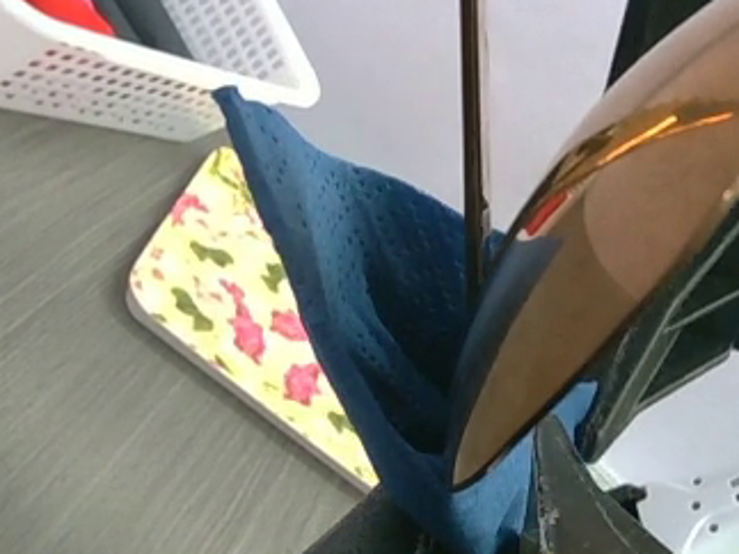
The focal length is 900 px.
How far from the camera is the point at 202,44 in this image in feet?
2.385

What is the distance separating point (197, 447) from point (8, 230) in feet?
0.530

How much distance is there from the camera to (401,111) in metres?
0.822

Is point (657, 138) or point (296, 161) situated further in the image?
point (296, 161)

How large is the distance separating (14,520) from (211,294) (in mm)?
223

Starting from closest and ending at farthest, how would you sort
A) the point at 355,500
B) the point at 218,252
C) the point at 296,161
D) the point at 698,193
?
the point at 698,193, the point at 296,161, the point at 355,500, the point at 218,252

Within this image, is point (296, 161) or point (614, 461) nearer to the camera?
point (296, 161)

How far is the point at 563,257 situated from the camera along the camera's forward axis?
0.261ft

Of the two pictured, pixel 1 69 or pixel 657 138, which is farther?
pixel 1 69

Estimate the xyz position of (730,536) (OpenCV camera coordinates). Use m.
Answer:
(0.220, 0.159, 0.517)

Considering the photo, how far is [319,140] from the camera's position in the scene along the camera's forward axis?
2.808 ft

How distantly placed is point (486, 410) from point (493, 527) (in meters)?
0.017

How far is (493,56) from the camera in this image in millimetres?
779

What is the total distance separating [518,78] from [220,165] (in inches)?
10.41

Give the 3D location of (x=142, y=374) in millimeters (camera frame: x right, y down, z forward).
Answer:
(-130, 57, 548)

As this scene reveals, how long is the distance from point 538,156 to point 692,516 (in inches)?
14.87

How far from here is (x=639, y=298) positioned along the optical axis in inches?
2.85

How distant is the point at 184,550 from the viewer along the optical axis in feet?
1.615

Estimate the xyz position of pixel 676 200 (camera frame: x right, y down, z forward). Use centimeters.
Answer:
(2.6, -0.6, 7.3)

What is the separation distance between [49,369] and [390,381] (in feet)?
1.434

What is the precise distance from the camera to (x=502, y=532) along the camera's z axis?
0.091m

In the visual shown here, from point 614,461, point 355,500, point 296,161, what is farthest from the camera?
point 614,461

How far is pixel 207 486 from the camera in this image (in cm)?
53.0
